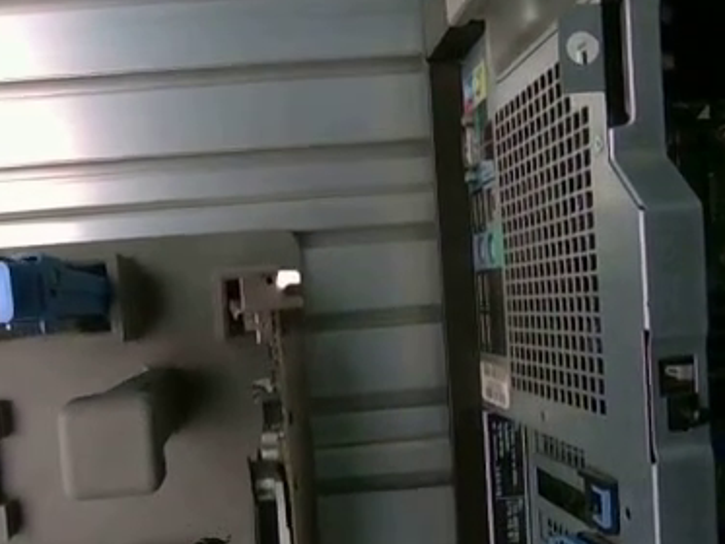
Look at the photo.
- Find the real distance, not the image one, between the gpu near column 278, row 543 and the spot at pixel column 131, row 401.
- 98 mm.
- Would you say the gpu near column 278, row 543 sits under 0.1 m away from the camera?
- No.
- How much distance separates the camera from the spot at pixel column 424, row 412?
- 368 mm.
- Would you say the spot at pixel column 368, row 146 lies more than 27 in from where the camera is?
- No.
